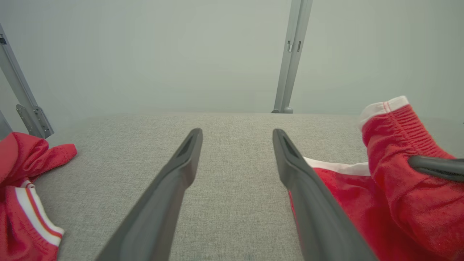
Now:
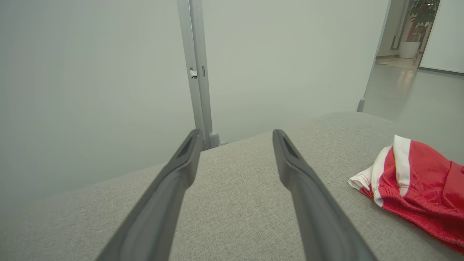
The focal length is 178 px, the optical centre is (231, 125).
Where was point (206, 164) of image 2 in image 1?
[292, 120]
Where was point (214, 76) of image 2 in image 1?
[308, 53]
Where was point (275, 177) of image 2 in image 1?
[358, 143]
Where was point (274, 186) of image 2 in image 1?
[356, 148]
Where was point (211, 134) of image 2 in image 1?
[286, 108]
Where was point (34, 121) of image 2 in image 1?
[163, 61]
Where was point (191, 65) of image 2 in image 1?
[290, 38]
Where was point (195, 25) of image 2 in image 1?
[305, 0]
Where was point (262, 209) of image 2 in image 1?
[343, 158]
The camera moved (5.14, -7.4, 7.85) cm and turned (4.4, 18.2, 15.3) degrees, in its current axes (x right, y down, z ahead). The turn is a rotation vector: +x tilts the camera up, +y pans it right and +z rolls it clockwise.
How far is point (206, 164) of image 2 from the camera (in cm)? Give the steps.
Match in image 1: (292, 120)
Lens distortion: small
Without the rotation = (292, 120) rotated by (-4.4, -18.2, -15.3) degrees = (232, 126)
Parallax in y = 126 - 164 = -38 px
Pixels from centre = 126 - 125 = 1 px
Depth = (focal length * move down - pixels from centre * move ahead) / parallax = (178 * (-7.4) - 1 * 7.85) / (-38) = (-1317.2 - 7.85) / (-38) = -1325.05 / (-38) = 34.9 cm
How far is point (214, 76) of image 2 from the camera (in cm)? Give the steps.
Match in image 1: (308, 53)
Lens distortion: small
Without the rotation = (308, 53) rotated by (-4.4, -18.2, -15.3) degrees = (229, 63)
Parallax in x = 229 - 214 = 15 px
Pixels from centre = 229 - 231 = -2 px
Depth = (focal length * move right - pixels from centre * move ahead) / parallax = (178 * 5.14 - (-2) * 7.85) / 15 = (914.92 - (-15.7)) / 15 = 930.62 / 15 = 62.0 cm
